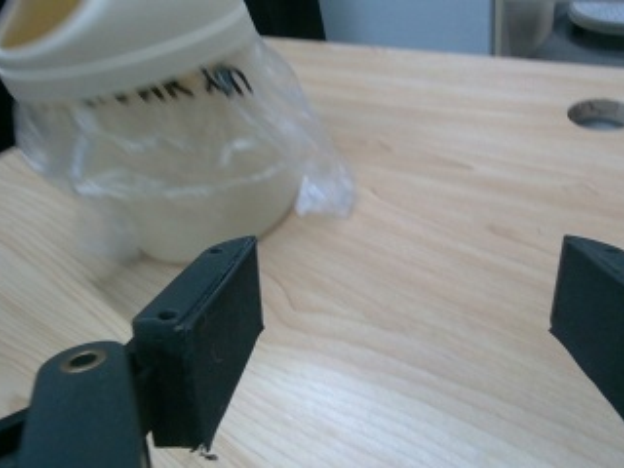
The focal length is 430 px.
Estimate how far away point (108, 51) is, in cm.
19.1
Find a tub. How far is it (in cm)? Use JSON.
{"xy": [155, 125], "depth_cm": 21.2}
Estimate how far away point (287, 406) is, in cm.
20.1
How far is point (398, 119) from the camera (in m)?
0.378
